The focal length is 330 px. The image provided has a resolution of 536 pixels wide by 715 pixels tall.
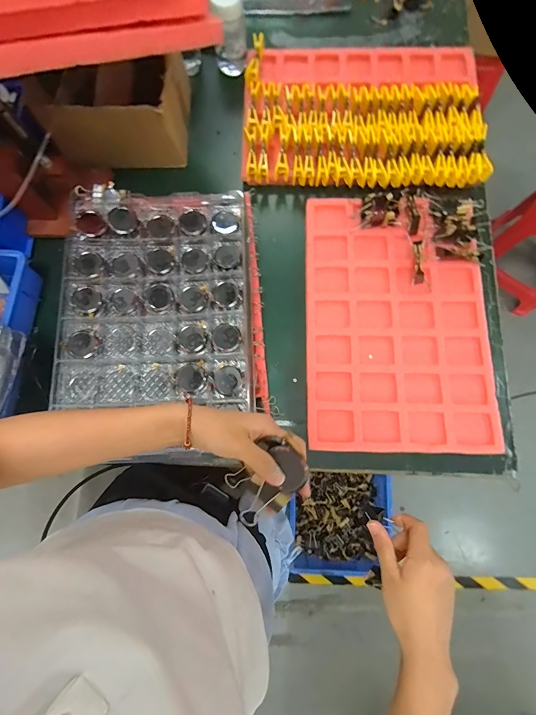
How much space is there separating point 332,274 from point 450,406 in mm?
324

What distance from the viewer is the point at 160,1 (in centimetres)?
45.5

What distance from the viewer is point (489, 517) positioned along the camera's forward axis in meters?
1.316

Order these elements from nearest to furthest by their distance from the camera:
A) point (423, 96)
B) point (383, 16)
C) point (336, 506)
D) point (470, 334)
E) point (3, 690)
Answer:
point (3, 690) → point (470, 334) → point (423, 96) → point (383, 16) → point (336, 506)

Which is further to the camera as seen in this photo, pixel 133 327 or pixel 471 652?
pixel 471 652

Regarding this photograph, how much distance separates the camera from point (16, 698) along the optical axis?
0.148 meters

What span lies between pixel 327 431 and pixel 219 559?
0.270 metres

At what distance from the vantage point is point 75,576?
0.684 feet

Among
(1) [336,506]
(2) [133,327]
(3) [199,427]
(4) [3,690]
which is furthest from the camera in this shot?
(1) [336,506]

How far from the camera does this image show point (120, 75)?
707mm

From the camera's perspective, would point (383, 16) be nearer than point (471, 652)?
Yes

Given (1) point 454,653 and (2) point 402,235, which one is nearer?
(2) point 402,235

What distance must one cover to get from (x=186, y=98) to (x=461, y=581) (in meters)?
1.776

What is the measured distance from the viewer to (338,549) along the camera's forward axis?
44.74 inches

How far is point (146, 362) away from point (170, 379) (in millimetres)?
51

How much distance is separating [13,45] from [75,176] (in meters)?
0.304

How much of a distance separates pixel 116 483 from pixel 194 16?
2.434 ft

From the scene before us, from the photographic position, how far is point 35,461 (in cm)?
29.6

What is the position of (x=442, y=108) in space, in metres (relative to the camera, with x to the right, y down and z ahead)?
(0.352, -0.503, 0.678)

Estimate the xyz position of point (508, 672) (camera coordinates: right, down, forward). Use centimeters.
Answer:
(89.7, 117.8, 119.2)

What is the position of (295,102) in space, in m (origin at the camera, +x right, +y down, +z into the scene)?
(0.057, -0.534, 0.704)

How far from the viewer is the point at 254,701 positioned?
1.147 ft

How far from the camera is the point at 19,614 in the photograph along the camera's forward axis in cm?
17.4
